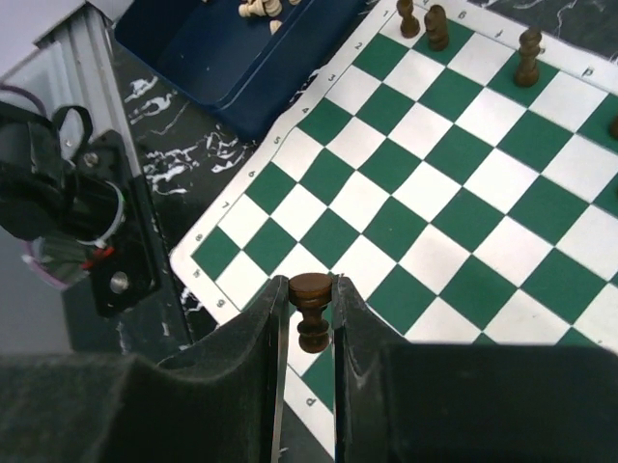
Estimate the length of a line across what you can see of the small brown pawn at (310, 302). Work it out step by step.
Actual size ≈ 2.9 cm
Endpoints: (310, 273), (310, 352)
Apparent size = 352 - 273 = 79 px
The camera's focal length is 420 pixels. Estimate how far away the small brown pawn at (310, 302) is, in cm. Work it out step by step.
Depth = focal length × actual size / apparent size = 420 × 2.9 / 79 = 15.4 cm
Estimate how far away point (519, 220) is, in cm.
28.4
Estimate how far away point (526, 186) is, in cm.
28.8
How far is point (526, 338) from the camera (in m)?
0.264
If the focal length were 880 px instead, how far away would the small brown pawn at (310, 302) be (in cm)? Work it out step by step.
Depth = focal length × actual size / apparent size = 880 × 2.9 / 79 = 32.3 cm
